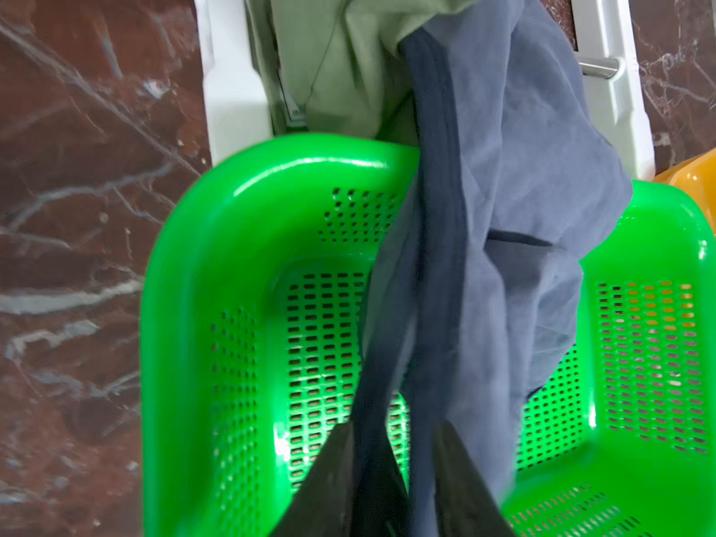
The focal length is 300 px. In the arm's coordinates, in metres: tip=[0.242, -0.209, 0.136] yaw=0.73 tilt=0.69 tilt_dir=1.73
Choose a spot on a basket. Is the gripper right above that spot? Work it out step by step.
Basket: pixel (628, 455)
Where the gripper would land: (391, 436)
Offset right in the picture ~ 0.276 m
Offset up in the picture ~ -0.095 m
Picture right, in the arm's axes = (cos(yaw), sin(yaw)) = (cos(0.73), sin(0.73)) = (0.745, 0.667)
Picture up, in the arm's axes = (-sin(yaw), cos(yaw)) = (-0.667, 0.745)
Move = offset right * picture right + offset up * picture up = 0.276 * (0.745, 0.667) + (-0.095) * (-0.667, 0.745) = (0.269, 0.113) m
Goal = tip + move = (0.242, -0.209) + (0.269, 0.113) = (0.511, -0.096) m
Length of the move = sqrt(0.269**2 + 0.113**2) = 0.292 m
Lined up (within 0.02 m)? 0.292 >= 0.02, so no
